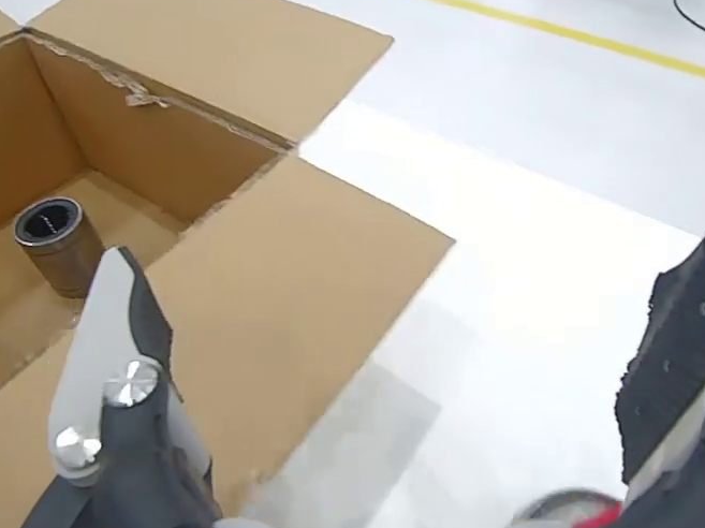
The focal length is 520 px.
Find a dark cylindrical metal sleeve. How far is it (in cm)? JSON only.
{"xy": [49, 247], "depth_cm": 37.7}
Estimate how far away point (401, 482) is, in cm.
34.6
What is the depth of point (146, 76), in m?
0.371
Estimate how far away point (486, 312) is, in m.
0.437
